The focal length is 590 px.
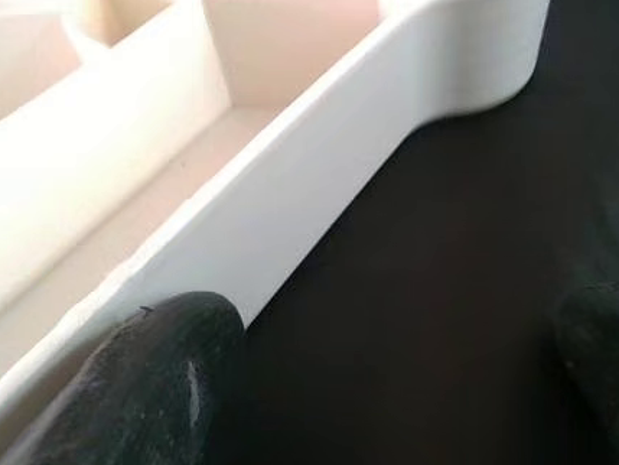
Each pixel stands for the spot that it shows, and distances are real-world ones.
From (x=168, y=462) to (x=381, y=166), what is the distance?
91 mm

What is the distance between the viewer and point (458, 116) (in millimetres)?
148

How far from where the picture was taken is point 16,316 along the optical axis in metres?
0.130

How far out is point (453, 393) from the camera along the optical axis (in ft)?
0.318

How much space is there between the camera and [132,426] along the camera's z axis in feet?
0.205

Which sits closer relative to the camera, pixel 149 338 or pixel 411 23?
pixel 149 338

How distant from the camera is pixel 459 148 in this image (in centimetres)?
14.0

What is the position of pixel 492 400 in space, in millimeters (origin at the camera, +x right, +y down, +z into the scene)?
(31, 28, 95)

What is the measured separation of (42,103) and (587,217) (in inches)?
4.55

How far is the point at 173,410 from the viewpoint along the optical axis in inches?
2.69

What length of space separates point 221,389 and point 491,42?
0.312 feet

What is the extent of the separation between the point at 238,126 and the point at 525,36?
0.076 metres

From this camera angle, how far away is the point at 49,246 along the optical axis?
13.7 centimetres

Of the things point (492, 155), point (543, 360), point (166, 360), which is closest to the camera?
point (166, 360)

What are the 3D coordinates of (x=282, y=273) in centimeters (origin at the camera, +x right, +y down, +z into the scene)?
(-0.5, 0.8, 11.6)

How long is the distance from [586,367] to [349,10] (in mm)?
91

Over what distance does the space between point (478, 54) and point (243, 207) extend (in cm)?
7.0

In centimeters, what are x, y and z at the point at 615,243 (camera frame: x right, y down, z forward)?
(6.2, 0.2, 11.4)

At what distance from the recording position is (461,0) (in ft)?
0.394

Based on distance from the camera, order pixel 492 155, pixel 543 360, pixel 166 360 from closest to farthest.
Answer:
pixel 166 360 → pixel 543 360 → pixel 492 155

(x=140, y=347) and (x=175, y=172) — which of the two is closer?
(x=140, y=347)

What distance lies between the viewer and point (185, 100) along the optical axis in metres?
0.154
